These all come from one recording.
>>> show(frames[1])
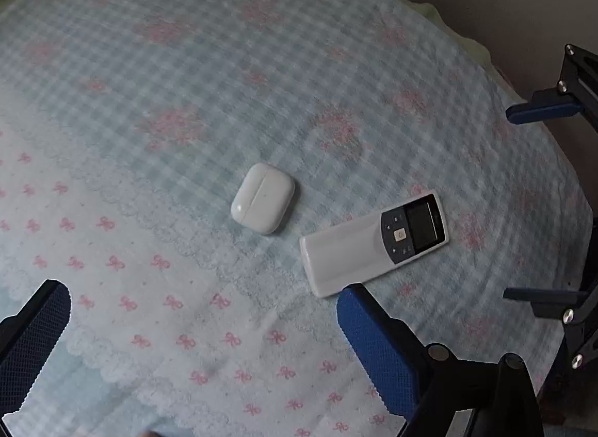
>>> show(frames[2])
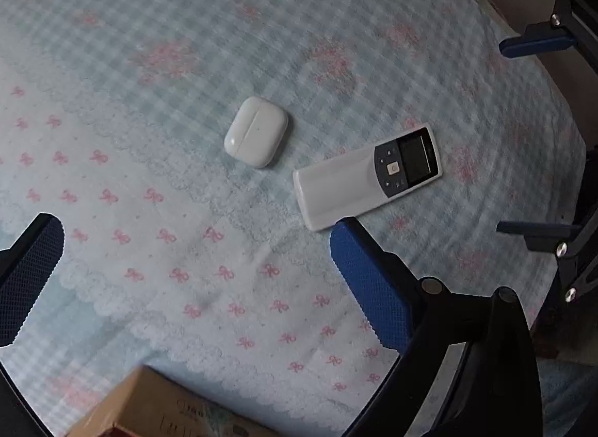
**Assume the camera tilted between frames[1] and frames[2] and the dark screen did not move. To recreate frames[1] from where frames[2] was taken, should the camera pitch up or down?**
up

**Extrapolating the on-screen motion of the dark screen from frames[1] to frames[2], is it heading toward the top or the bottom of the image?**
the top

